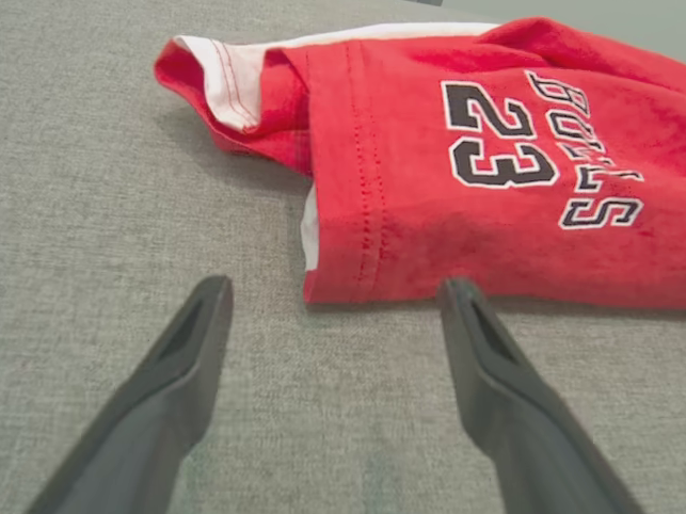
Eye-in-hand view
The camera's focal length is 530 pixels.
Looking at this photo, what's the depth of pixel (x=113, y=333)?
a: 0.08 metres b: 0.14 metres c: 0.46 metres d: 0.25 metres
b
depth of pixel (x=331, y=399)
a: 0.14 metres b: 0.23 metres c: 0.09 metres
a
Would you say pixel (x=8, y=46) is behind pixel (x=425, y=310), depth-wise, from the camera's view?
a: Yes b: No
a
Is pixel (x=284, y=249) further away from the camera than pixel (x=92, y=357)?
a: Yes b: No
a
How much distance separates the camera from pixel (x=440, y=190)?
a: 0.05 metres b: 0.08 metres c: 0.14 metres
c
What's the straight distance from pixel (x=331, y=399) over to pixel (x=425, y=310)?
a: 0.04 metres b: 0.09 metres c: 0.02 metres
a
